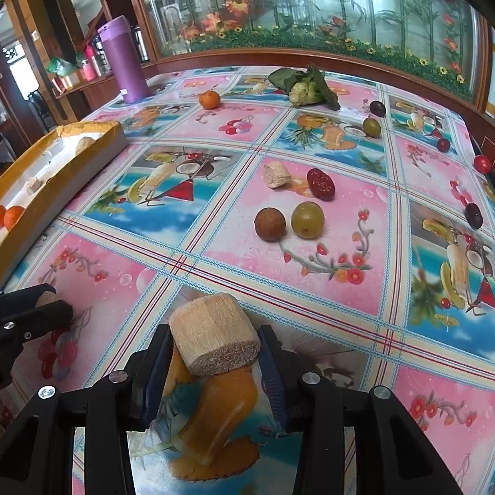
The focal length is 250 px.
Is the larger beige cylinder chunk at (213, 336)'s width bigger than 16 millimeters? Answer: yep
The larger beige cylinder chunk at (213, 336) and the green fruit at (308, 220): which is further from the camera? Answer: green fruit
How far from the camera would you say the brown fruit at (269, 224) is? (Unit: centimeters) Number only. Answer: 15.1
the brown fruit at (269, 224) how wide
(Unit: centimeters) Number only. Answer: 2.0
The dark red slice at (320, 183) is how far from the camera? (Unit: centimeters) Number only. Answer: 16.9
